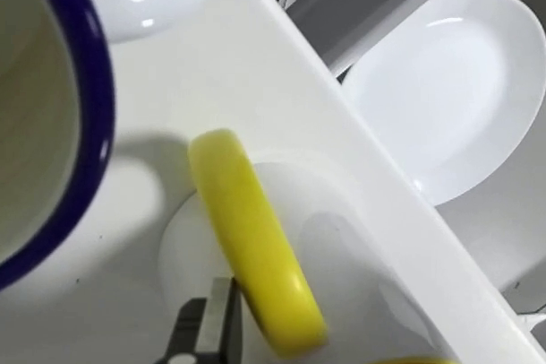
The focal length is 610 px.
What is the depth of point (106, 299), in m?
0.240
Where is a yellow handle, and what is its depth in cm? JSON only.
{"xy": [242, 217], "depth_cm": 16.1}
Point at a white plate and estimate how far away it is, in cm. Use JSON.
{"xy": [445, 87], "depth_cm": 47.9}
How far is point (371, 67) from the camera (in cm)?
44.2
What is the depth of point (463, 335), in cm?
34.4
